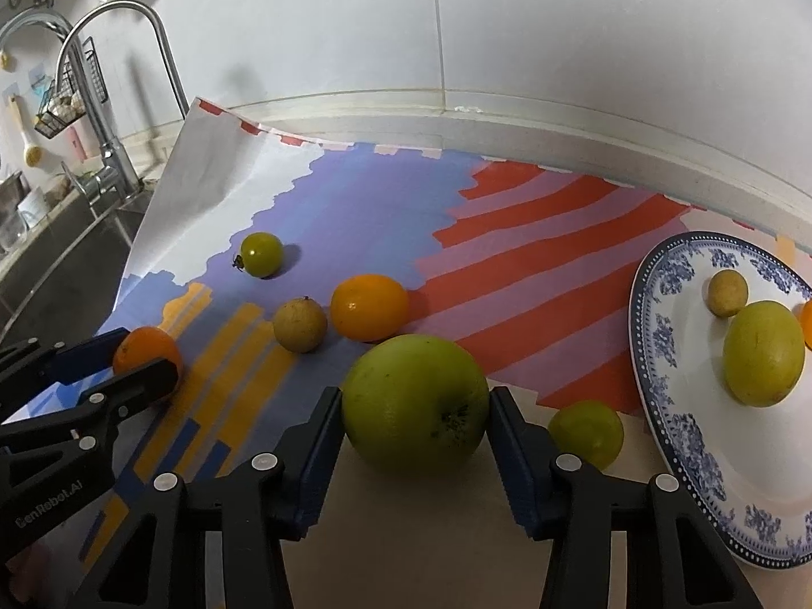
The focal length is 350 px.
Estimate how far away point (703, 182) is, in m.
0.191
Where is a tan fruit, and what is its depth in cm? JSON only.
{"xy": [297, 323], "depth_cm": 15.1}
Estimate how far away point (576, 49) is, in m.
0.184
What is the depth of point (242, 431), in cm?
13.6
